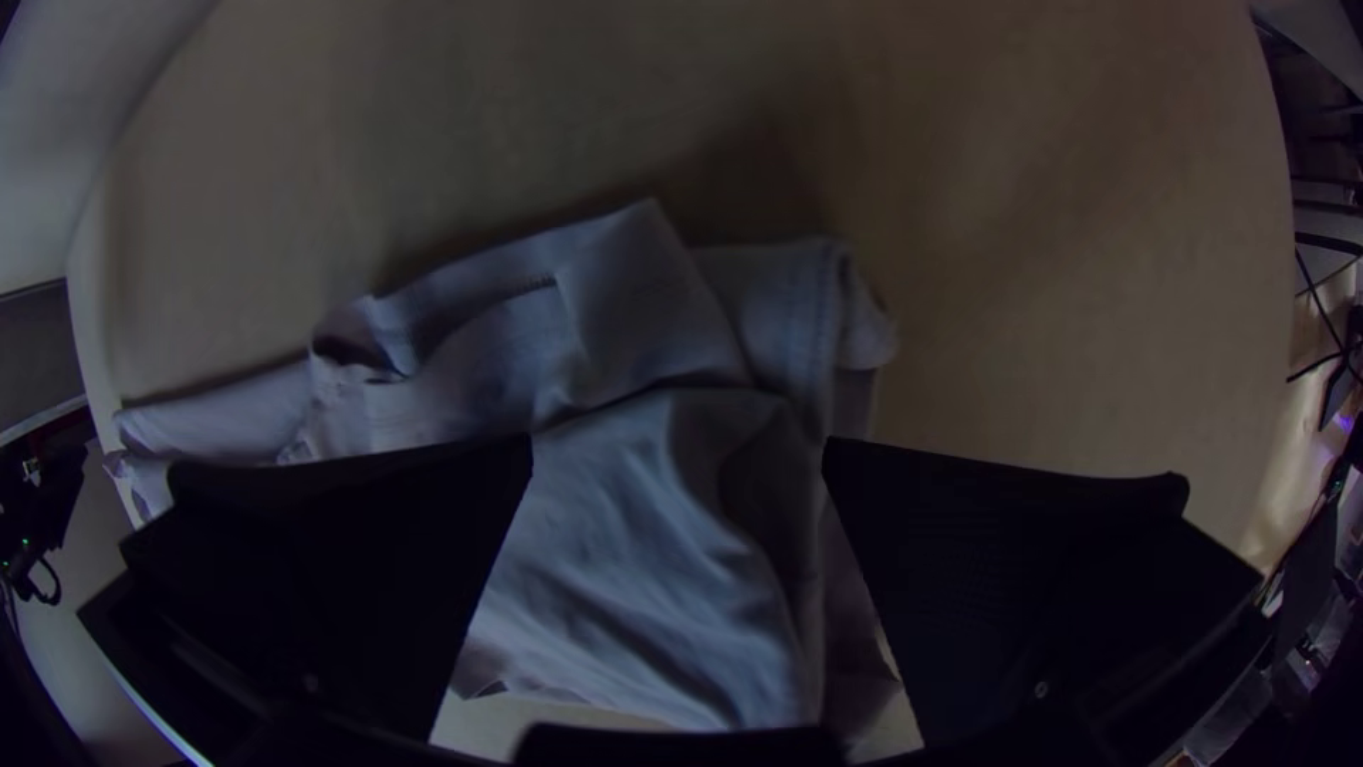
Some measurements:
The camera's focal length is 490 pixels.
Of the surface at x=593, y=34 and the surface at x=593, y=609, the surface at x=593, y=34 is lower.
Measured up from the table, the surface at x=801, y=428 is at 3.8 cm.
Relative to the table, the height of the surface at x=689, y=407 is 4.1 cm.
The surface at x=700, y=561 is 5.1 cm above the table.
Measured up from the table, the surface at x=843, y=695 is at 2.9 cm.
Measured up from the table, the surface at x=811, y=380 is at 3.5 cm.
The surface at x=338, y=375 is 1.6 cm above the table.
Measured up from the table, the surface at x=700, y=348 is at 3.6 cm.
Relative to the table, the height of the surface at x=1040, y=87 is 0.0 cm.
